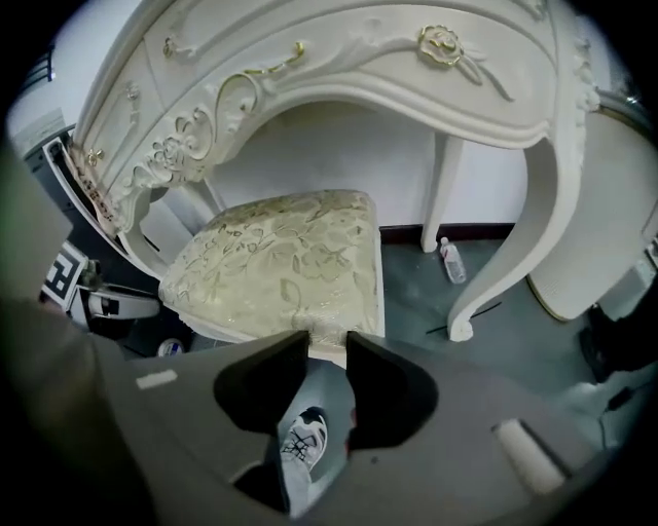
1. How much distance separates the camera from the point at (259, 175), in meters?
Around 0.519 meters.
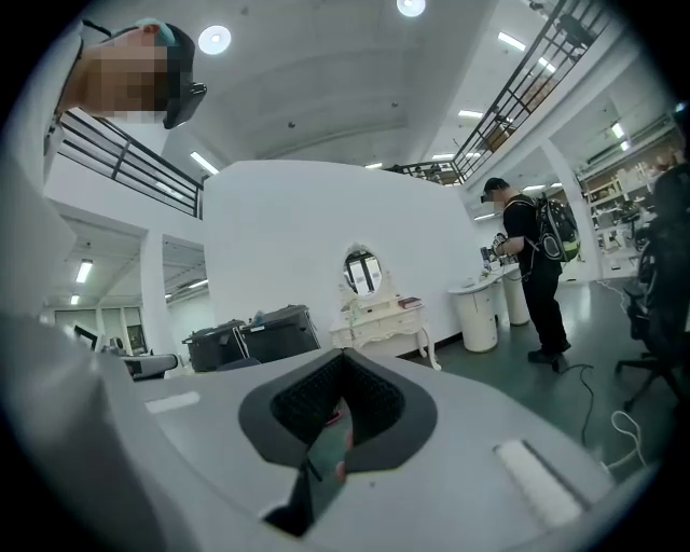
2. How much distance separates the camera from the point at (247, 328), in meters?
Around 1.147 meters.
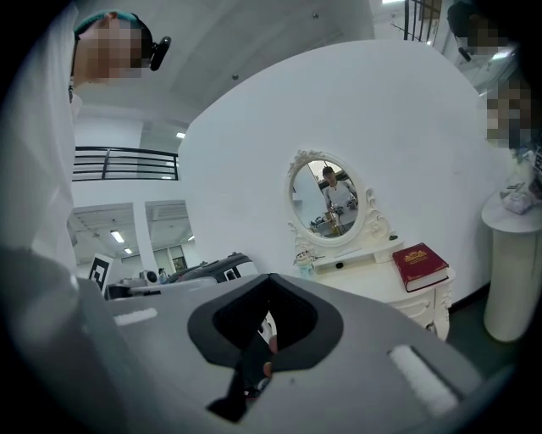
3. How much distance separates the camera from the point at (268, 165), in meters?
Around 1.014 meters.
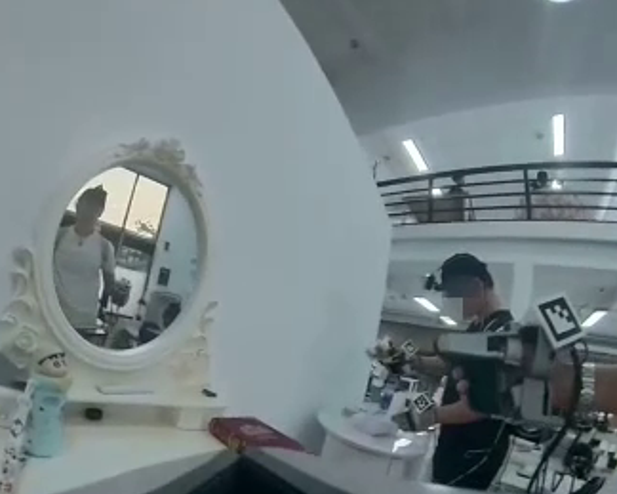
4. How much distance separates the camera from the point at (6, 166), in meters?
Around 0.459 meters.
